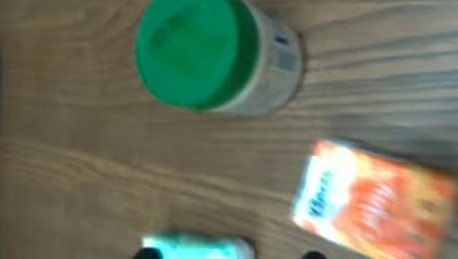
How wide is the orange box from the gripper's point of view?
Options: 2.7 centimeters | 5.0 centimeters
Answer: 5.0 centimeters
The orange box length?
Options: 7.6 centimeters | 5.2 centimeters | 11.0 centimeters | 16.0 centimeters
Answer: 7.6 centimeters
